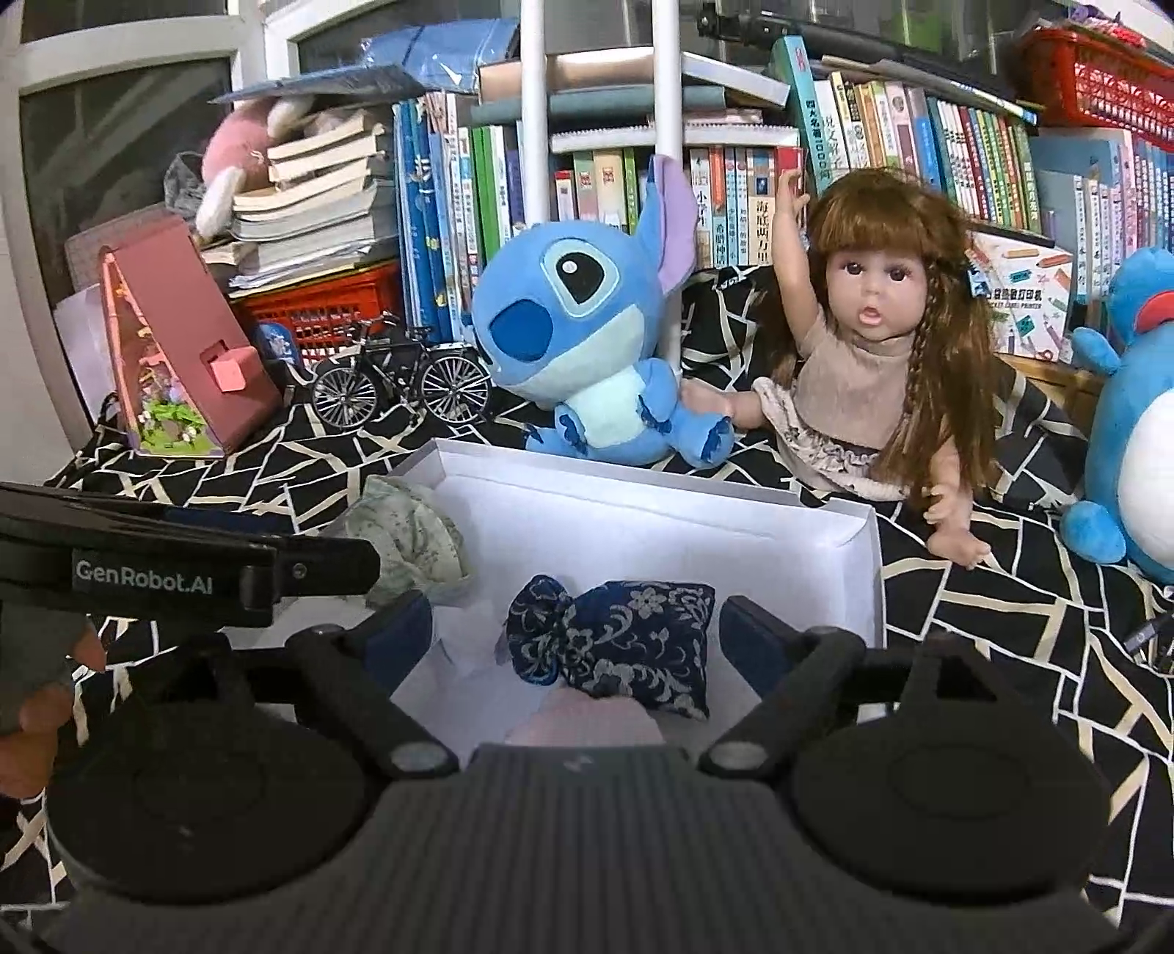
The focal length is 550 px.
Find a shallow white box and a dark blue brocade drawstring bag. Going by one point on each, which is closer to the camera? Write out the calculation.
Shallow white box: at (585, 525), depth ≈ 34.1 cm
Dark blue brocade drawstring bag: at (633, 641), depth ≈ 22.3 cm
Compare the depths: 22.3 < 34.1
Closer to the camera: dark blue brocade drawstring bag
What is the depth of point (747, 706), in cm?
22.2
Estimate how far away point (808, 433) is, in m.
0.370
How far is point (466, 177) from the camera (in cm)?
42.4
